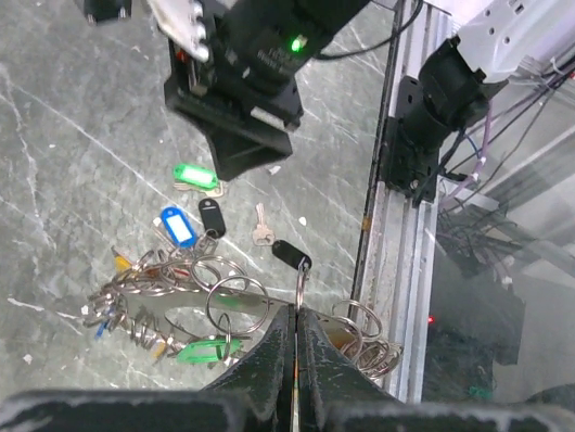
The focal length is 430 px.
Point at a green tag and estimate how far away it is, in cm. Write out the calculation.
Pixel: (197, 176)
Endpoints: (173, 169), (218, 182)
Apparent size = √((218 − 173)² + (182 − 169)²) = 47 px
Actual size ≈ 5.0 cm
Depth = focal length × actual size / apparent size = 430 × 5.0 / 47 = 45.7 cm
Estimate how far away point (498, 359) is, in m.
0.528
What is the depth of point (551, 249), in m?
0.635
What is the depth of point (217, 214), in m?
0.459
